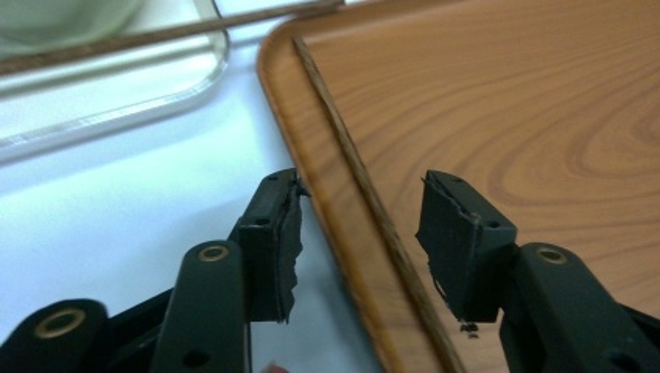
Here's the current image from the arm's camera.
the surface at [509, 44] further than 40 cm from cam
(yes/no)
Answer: no
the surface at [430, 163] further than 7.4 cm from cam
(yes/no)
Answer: yes
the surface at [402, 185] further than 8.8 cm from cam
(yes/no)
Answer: yes
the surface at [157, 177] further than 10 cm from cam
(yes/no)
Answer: yes
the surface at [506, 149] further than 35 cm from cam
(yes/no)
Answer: no
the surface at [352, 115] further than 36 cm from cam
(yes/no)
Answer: no
